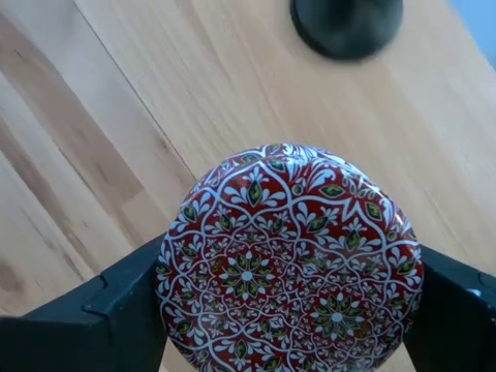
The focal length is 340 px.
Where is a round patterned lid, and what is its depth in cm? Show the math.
Position in the image: (290, 267)
Edge pixels: (159, 257), (420, 257)
Size in pixels = 420 - 159 = 261 px
Actual size ≈ 5.6 cm
Depth = focal length * actual size / size in pixels = 340 * 5.6 / 261 = 7.3 cm
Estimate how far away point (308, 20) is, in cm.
19.5
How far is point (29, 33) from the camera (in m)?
0.325
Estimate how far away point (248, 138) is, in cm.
19.5
